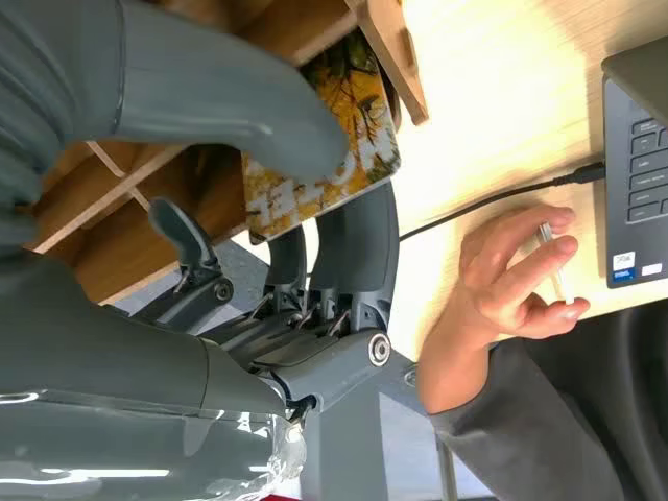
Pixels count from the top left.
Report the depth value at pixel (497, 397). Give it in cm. 47.3
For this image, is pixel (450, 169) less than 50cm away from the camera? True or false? true
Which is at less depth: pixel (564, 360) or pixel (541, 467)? pixel (541, 467)
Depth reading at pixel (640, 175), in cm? 27.6
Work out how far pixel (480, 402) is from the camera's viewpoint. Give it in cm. 47.4
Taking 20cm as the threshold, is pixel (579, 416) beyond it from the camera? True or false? true
